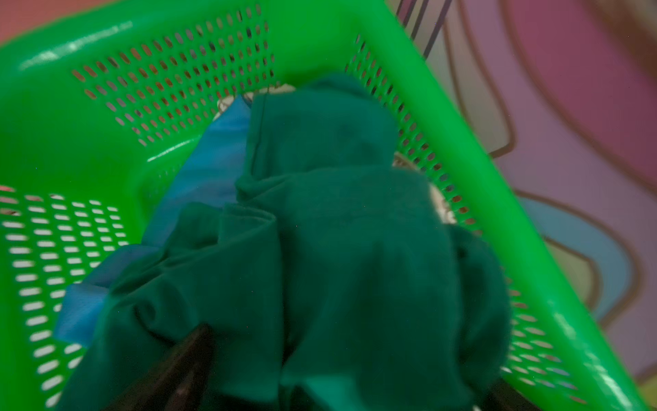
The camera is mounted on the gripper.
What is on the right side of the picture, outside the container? A surface with a colorful swirly pattern
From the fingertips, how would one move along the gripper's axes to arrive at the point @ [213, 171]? 0.081 metres to the left, 0.026 metres up and 0.116 metres forward
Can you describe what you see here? I see a bright green plastic basket with slotted sides holding crumpled dark green and blue cloth, set on a colorful patterned surface.
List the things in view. Green basket, dark green cloth, blue cloth, patterned surface
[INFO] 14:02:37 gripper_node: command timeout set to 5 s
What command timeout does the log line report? The command timeout is set to 5 s.
